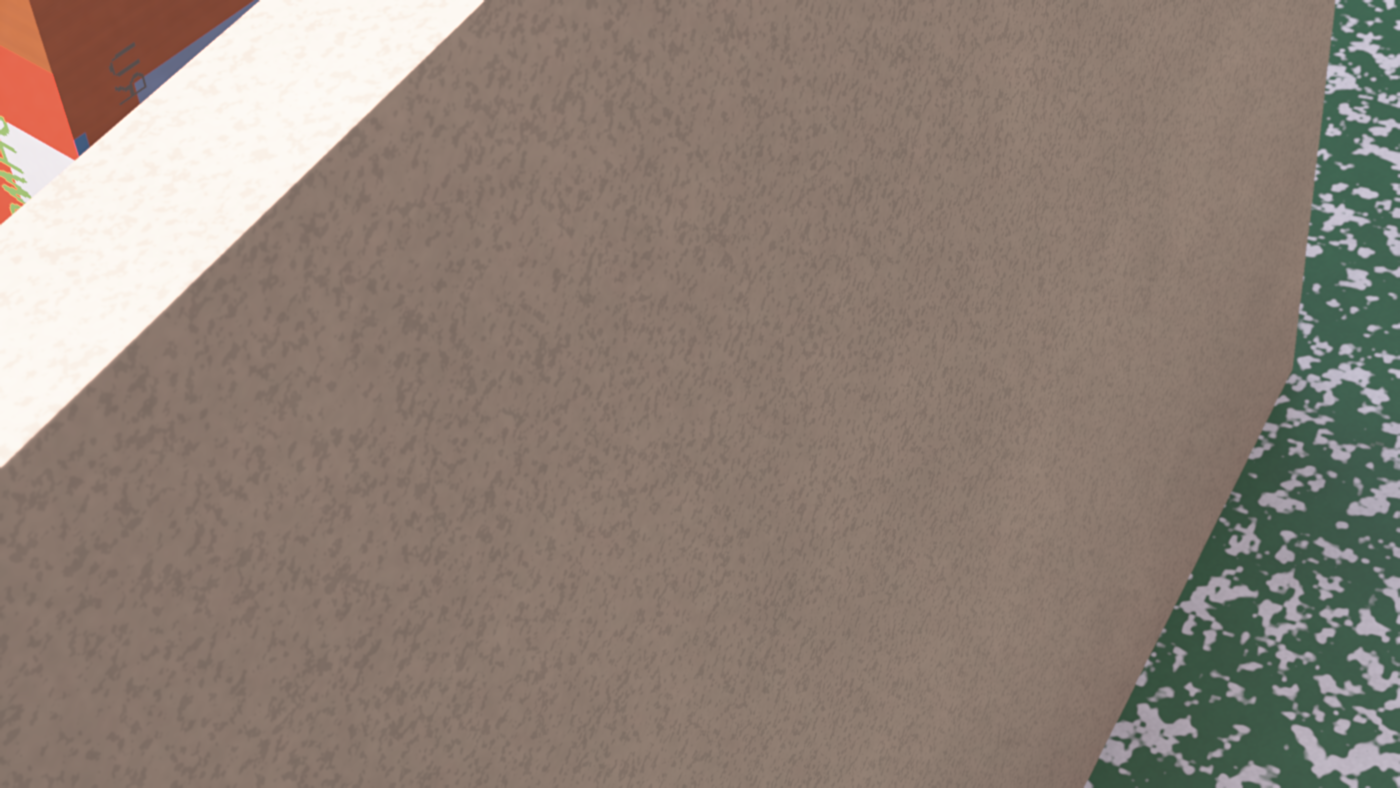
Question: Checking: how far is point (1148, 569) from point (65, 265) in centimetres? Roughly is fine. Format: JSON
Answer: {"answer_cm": 25}

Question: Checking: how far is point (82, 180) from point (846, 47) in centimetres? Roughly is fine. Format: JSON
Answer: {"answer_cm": 7}

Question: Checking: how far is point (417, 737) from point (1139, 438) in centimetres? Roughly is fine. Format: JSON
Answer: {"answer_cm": 18}

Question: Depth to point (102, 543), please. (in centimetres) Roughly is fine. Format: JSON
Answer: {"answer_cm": 10}

